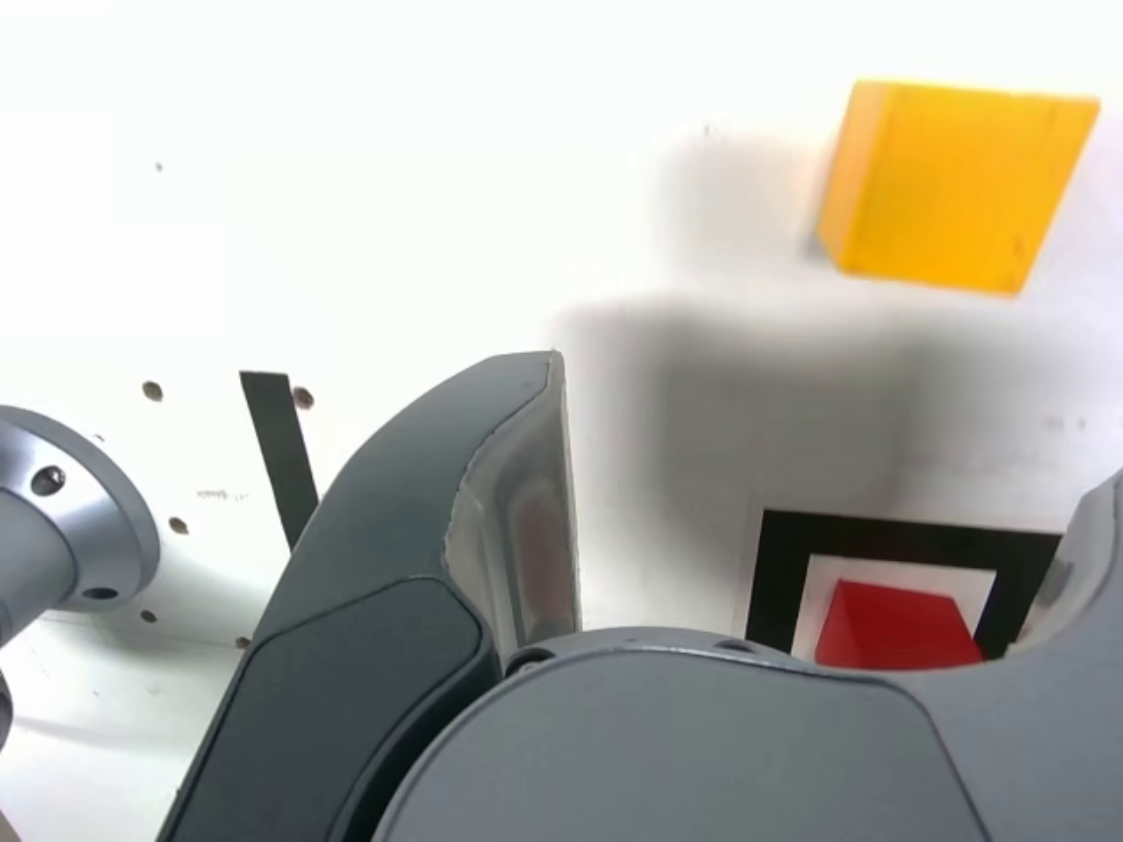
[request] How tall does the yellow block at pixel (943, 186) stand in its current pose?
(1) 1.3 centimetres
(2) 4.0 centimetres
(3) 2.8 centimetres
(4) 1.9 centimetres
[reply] (2) 4.0 centimetres
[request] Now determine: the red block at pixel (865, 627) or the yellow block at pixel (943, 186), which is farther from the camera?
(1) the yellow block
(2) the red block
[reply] (2) the red block
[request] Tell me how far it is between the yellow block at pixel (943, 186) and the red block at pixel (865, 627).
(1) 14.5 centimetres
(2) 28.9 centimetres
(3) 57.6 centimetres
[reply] (1) 14.5 centimetres
